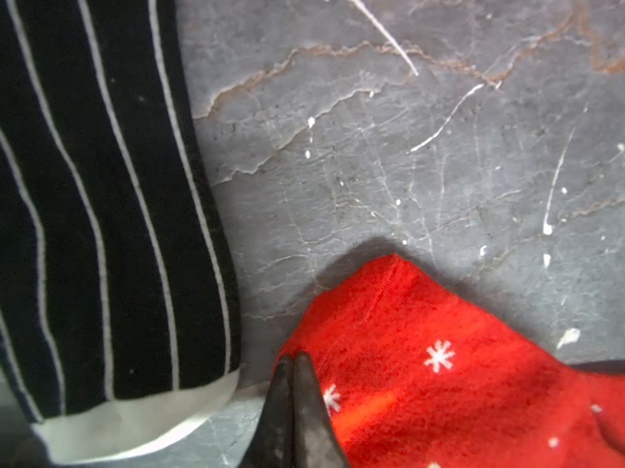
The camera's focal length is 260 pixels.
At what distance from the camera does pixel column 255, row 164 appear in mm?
86 millimetres
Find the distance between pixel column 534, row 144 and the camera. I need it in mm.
104 millimetres
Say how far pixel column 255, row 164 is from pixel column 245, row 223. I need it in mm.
19 millimetres
